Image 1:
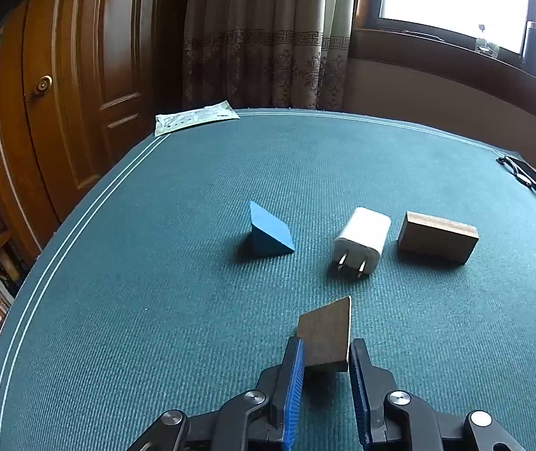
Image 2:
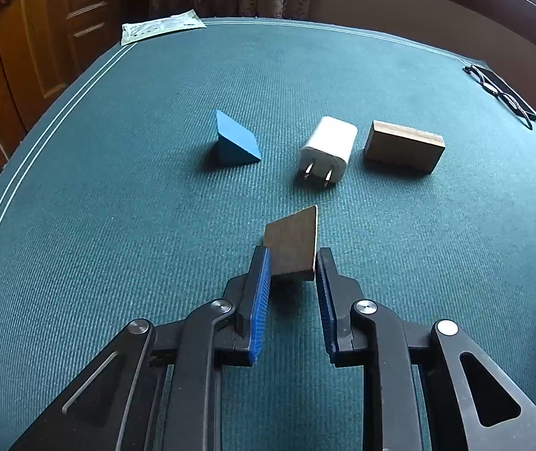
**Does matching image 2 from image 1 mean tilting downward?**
yes

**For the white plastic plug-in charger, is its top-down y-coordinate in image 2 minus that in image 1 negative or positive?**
negative

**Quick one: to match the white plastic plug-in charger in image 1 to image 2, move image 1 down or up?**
up

